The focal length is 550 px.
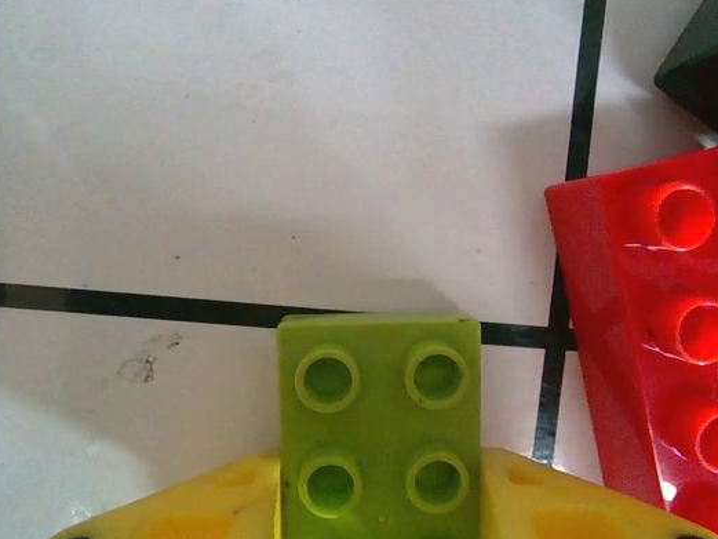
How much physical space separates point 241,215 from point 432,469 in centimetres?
5.0

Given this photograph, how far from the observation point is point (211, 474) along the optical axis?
0.265 ft

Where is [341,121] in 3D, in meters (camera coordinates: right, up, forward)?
(-0.003, 0.024, 0.091)

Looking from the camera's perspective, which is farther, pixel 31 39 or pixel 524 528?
pixel 31 39

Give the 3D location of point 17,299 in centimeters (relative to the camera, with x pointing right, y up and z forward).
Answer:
(-5.6, -0.5, 8.8)

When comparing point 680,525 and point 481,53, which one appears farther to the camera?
point 481,53

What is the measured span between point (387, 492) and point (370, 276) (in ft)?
0.11

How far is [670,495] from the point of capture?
0.265 feet

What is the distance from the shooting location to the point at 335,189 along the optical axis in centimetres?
9.1

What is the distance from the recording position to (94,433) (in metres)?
0.09

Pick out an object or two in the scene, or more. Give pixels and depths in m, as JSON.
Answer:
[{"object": "red brick", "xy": [699, 348], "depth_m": 0.076}, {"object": "gripped lime-green brick", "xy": [378, 456], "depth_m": 0.081}]

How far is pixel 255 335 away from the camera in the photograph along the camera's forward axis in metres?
0.09

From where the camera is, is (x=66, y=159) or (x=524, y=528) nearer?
(x=524, y=528)

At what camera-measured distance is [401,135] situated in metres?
0.09

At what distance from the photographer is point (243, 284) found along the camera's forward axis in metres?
0.09

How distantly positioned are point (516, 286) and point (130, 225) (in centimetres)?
6.5

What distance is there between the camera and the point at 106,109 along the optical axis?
0.09 metres

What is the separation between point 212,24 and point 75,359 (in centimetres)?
5.9
